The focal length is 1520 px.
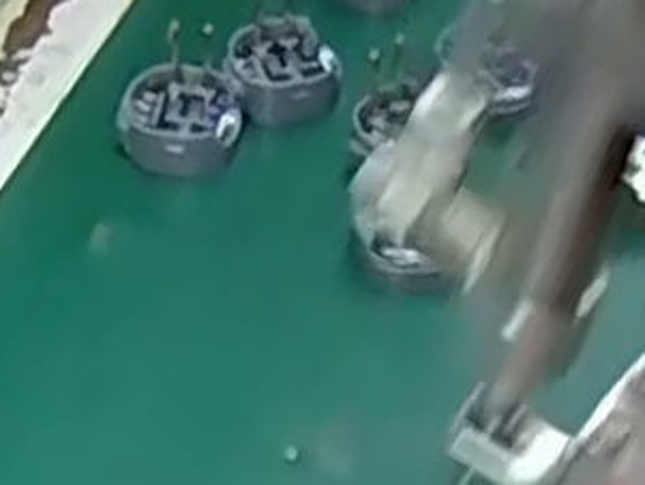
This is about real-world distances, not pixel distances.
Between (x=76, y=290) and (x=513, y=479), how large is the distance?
0.508ft

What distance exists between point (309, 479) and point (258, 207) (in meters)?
0.079

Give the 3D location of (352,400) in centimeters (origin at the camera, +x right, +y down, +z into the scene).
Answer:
(0.6, 3.2, 31.0)

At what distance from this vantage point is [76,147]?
1.208ft

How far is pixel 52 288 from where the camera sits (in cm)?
33.9

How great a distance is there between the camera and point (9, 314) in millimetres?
333

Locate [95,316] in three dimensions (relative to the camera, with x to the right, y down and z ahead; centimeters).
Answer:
(-5.0, 1.6, 33.5)

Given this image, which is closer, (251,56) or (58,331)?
(58,331)

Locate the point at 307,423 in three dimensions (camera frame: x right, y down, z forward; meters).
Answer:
(-0.003, 0.037, 0.310)

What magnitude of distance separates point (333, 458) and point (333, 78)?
0.355 feet

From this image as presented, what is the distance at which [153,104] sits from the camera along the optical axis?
1.201 feet

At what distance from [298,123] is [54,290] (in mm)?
75

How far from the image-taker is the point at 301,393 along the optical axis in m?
0.316

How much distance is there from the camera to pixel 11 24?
0.402 meters

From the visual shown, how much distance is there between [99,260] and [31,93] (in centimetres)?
5.8

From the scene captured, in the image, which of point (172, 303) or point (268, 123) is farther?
point (268, 123)

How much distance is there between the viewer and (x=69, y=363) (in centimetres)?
32.5

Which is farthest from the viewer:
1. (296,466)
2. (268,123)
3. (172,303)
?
(268,123)

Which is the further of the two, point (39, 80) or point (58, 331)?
point (39, 80)

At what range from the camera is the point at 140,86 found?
368 mm

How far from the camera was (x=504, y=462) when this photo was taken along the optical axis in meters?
0.209

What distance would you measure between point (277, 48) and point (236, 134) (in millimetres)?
31

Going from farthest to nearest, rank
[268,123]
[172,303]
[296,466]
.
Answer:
1. [268,123]
2. [172,303]
3. [296,466]
